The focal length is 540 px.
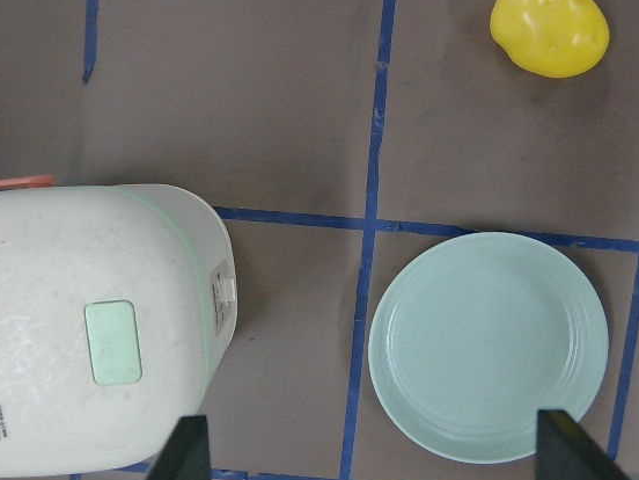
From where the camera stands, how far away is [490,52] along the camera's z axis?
1.442 ft

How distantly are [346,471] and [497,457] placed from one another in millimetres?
133

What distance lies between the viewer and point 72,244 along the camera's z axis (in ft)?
0.927

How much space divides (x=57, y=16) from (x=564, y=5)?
40.3 cm

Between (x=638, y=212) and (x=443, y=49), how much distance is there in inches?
8.54

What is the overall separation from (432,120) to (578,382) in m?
0.259

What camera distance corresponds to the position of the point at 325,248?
466 millimetres

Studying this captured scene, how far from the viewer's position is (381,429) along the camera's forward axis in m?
0.486

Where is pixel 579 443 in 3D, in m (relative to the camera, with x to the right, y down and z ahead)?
(0.061, 0.048, 0.126)

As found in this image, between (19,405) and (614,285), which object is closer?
(19,405)

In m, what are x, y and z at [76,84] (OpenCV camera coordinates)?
(-0.204, -0.131, 0.454)

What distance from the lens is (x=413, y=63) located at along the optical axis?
44.3cm

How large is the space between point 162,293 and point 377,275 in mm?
223

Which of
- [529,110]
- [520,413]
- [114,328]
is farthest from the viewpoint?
[520,413]

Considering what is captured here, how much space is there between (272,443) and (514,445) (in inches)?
8.41

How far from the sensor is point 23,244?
283mm

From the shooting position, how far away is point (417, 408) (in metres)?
0.471

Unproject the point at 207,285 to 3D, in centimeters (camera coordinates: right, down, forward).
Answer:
(-6.9, 2.8, 33.5)

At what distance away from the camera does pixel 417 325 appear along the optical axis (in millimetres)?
462

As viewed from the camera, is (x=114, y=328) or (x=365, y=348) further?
(x=365, y=348)

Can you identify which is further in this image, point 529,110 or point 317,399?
point 317,399

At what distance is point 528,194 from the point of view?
1.493 ft

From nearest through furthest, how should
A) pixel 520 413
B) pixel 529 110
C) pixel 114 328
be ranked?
pixel 114 328 → pixel 529 110 → pixel 520 413
